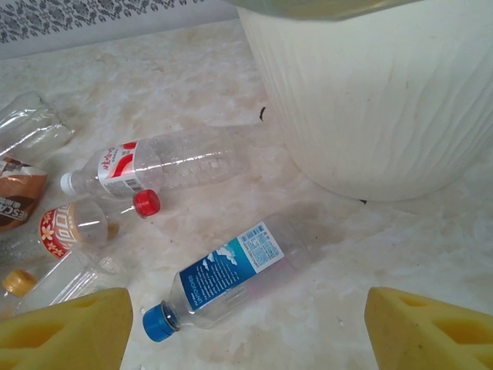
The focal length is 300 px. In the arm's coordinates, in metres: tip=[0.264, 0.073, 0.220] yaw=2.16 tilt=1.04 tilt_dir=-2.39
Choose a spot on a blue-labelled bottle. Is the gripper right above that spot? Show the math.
Blue-labelled bottle: pixel (260, 260)
Spot straight below the gripper: (311, 351)
Gap right in the picture ≈ -0.028 m
Gap up in the picture ≈ 0.066 m
Picture right, in the arm's axes = (cos(yaw), sin(yaw)) = (cos(2.16), sin(2.16)) = (-0.556, 0.831)
Picture up, in the arm's axes = (-sin(yaw), cos(yaw)) = (-0.831, -0.556)
Move = gap right × picture right + gap up × picture up = -0.028 × (-0.556, 0.831) + 0.066 × (-0.831, -0.556) = (-0.039, -0.060) m
Goal = tip + move = (0.264, 0.073) + (-0.039, -0.060) = (0.225, 0.013) m
Length of the move = √((-0.039)² + (-0.060)²) = 0.072 m
Lined up (within 0.02 m)? 0.072 ≥ 0.02, so no
